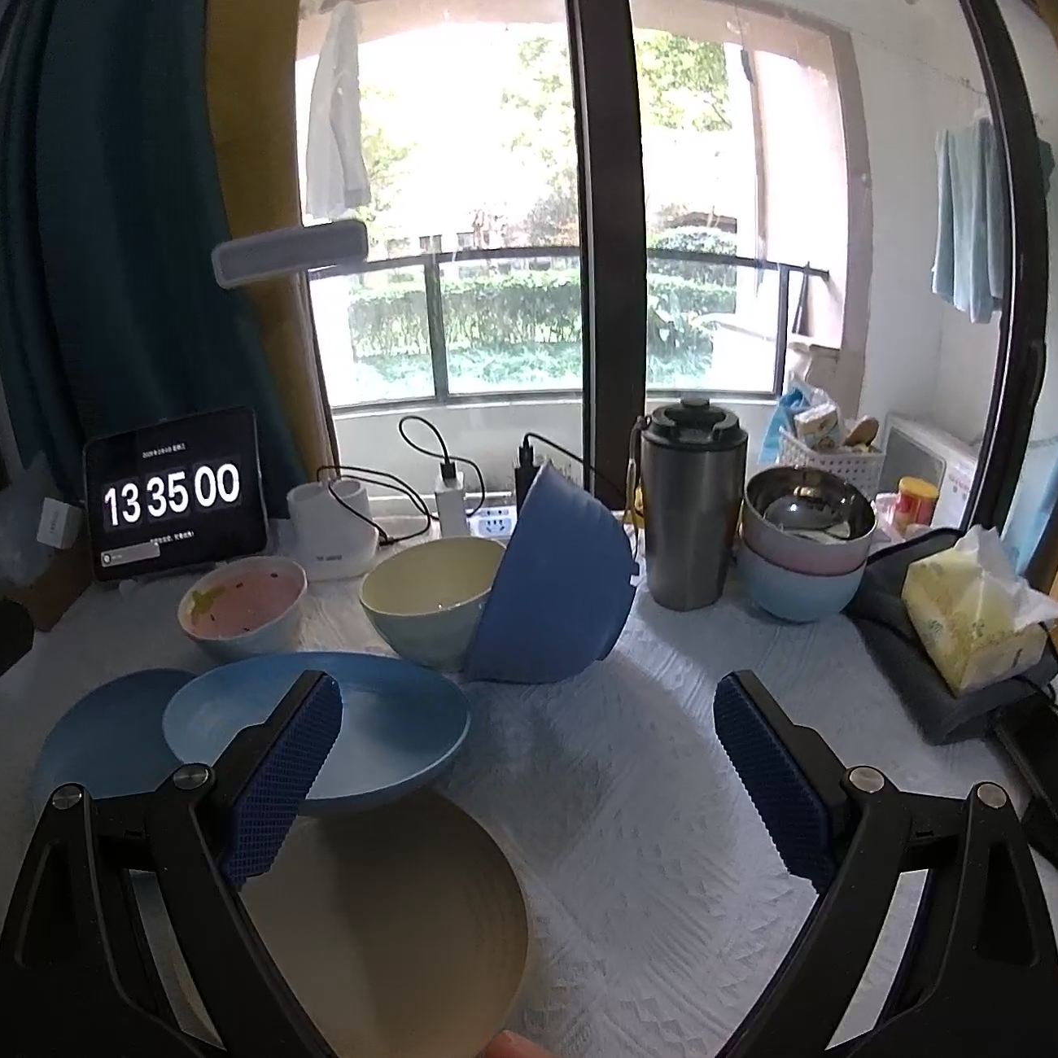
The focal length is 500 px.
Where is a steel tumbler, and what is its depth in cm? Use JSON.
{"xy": [691, 508], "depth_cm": 37.2}
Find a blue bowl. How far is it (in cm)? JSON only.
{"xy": [556, 587], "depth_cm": 28.1}
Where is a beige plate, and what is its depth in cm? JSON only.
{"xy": [377, 911], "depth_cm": 19.9}
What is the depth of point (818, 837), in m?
0.06
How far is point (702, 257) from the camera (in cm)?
178.7
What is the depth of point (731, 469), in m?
0.35
